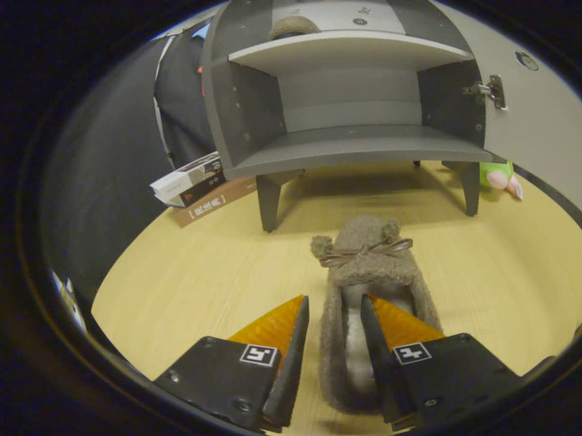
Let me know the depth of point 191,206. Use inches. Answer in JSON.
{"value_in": 16.5}

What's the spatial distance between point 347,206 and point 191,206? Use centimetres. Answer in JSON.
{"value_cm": 34.7}

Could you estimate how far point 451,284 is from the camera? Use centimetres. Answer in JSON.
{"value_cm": 14.2}

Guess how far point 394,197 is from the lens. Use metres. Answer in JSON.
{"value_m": 0.316}

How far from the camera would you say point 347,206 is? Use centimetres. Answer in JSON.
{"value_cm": 33.1}

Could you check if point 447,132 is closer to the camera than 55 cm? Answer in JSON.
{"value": true}

